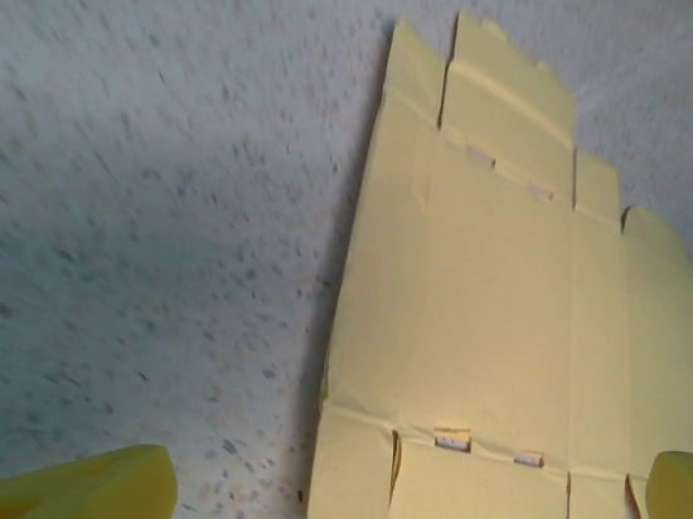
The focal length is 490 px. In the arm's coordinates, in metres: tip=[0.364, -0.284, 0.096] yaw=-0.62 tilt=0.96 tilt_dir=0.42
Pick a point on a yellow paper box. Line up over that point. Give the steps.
Yellow paper box: at (527, 345)
Where the gripper would land: (258, 463)
Gap right in the picture ≈ 0.128 m
Gap up in the picture ≈ 0.055 m
Picture right, in the arm's axes = (cos(yaw), sin(yaw)) = (cos(-0.62), sin(-0.62)) = (0.814, -0.581)
Picture up, in the arm's axes = (-sin(yaw), cos(yaw)) = (0.581, 0.814)
Move = gap right × picture right + gap up × picture up = 0.128 × (0.814, -0.581) + 0.055 × (0.581, 0.814) = (0.136, -0.030) m
Target = tip + move = (0.364, -0.284) + (0.136, -0.030) = (0.500, -0.314) m
Distance to move = √(0.136² + (-0.030)²) = 0.139 m
Already lined up (within 0.02 m)? 0.139 ≥ 0.02, so no
